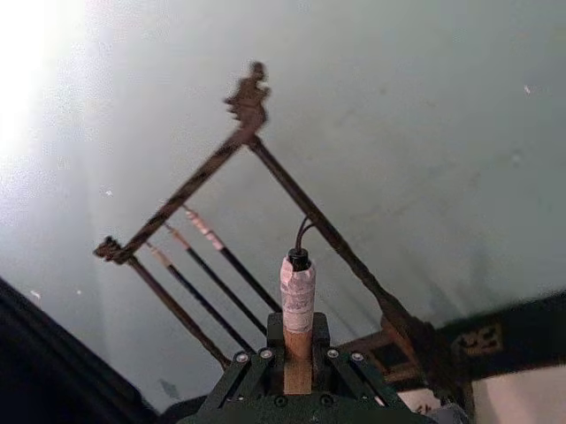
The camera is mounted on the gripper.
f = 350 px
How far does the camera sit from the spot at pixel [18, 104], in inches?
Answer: 21.7 inches
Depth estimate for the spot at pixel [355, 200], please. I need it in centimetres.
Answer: 41.2 centimetres
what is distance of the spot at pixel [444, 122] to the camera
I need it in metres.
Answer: 0.334 metres
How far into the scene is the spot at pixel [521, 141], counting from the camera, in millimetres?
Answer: 318 millimetres
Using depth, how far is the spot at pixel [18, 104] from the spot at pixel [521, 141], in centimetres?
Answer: 69.2 centimetres
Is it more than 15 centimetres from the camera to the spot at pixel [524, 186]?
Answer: yes
